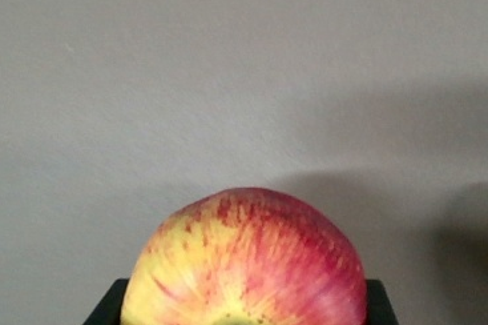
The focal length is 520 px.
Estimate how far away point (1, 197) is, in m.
0.249
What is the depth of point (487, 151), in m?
0.212
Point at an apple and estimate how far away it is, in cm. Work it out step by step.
Location: (244, 309)
Edge pixels: (121, 313), (365, 313)
Size in the image = 365 − 121 = 244 px
Physical size ≈ 6.2 cm
Depth = focal length × physical size / size in the image = 520 × 6.2 / 244 = 13.2 cm
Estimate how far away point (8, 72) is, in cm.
25.0
